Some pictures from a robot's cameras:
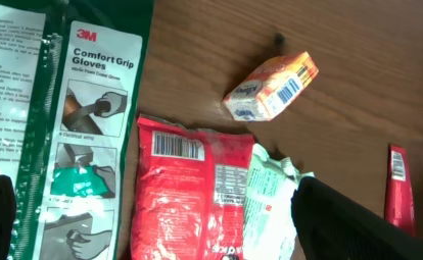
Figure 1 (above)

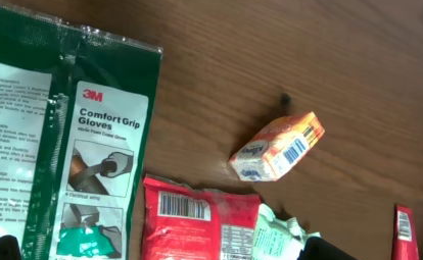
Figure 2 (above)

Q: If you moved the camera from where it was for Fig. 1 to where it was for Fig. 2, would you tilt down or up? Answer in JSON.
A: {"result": "up"}
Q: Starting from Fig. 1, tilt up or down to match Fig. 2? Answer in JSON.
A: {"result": "up"}
